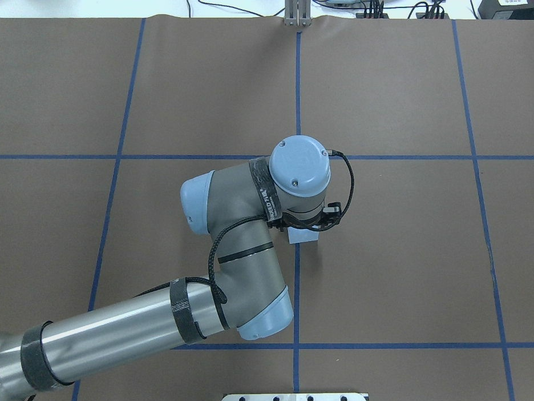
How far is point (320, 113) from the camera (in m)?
0.940
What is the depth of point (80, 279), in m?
0.794
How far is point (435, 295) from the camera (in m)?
0.795
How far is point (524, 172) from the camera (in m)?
0.893
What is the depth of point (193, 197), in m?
0.496
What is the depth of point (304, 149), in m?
0.494
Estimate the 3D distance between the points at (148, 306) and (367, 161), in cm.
57.3
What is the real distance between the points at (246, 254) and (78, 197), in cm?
55.6
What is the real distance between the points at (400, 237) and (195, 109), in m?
0.552
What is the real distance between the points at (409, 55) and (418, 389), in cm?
76.4
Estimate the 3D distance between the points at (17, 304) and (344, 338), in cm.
63.7
